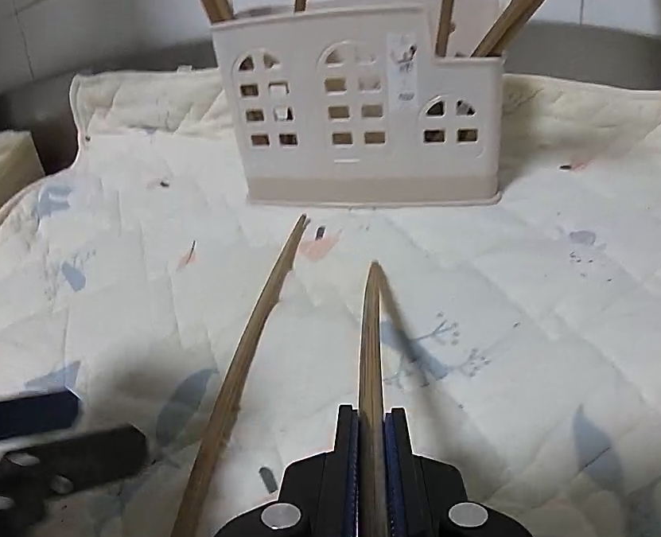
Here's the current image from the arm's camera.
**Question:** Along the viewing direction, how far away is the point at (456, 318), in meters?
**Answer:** 0.246

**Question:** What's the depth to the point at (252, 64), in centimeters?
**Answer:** 30.6

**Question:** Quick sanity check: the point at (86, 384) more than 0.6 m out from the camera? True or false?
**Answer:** False

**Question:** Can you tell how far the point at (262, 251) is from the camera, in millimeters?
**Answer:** 323

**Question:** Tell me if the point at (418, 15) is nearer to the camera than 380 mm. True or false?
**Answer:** True

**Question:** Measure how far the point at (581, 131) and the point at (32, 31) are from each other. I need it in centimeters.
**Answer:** 65.6

